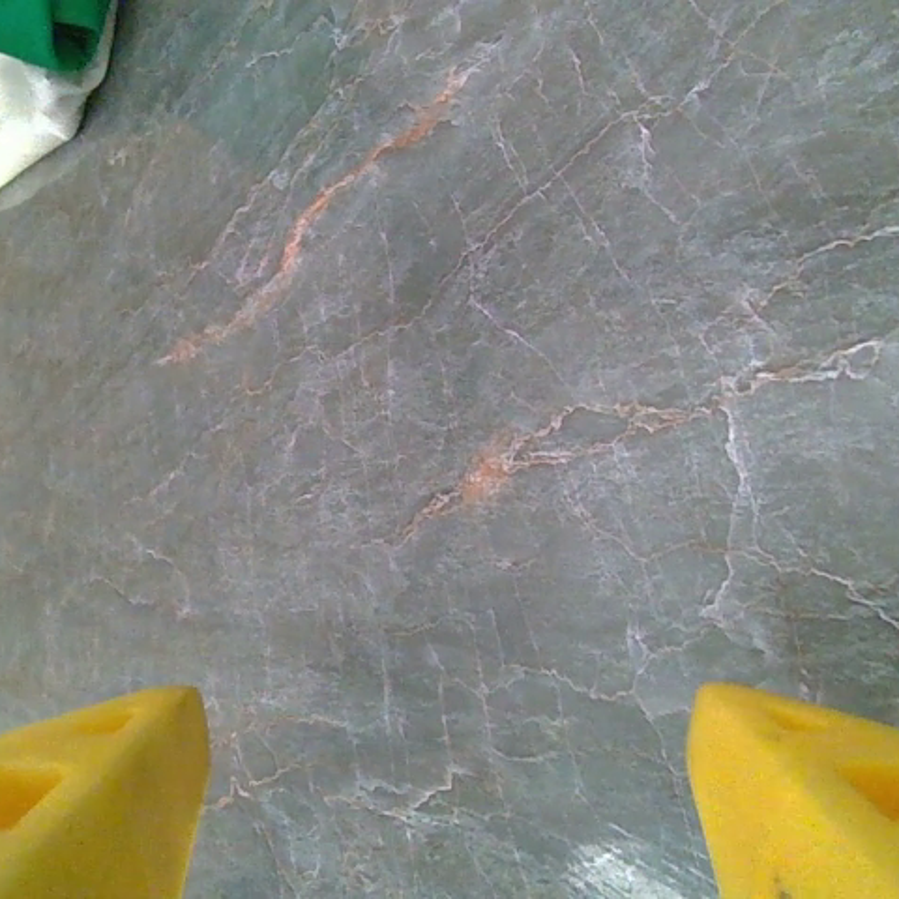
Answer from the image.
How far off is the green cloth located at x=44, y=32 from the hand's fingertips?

About 38.1 centimetres

